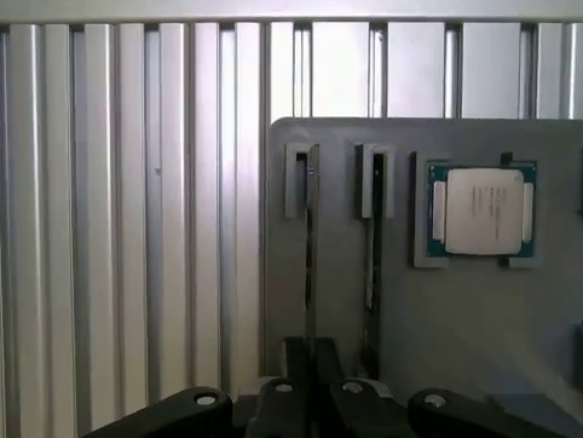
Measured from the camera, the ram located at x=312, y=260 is 25 centimeters away.
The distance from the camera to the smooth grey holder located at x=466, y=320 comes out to 25 centimeters.
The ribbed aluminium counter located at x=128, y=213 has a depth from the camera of 25 centimeters.
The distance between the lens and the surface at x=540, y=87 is 25 centimeters.
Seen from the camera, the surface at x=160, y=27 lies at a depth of 24 centimeters.
